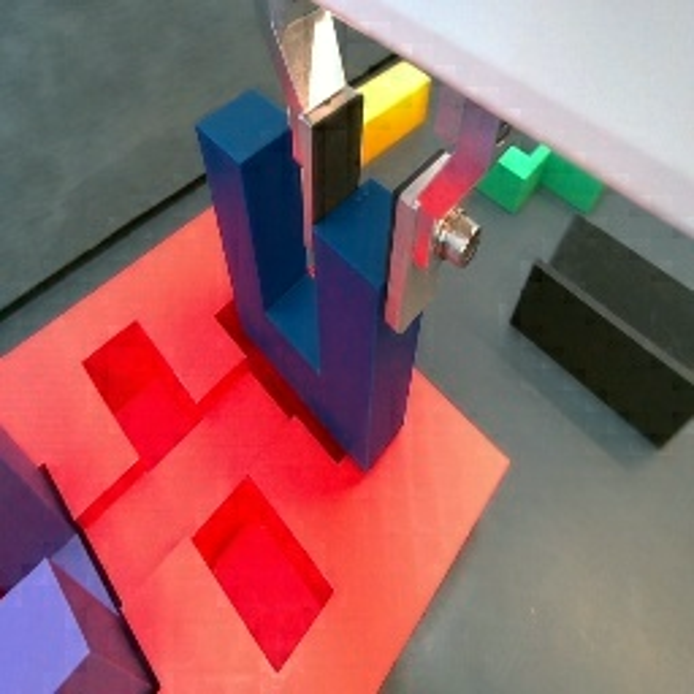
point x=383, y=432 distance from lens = 20.0 cm
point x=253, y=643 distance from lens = 17.5 cm
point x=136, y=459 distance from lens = 21.0 cm
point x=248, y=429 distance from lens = 23.1 cm
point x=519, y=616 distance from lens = 23.3 cm
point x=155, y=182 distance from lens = 36.8 cm
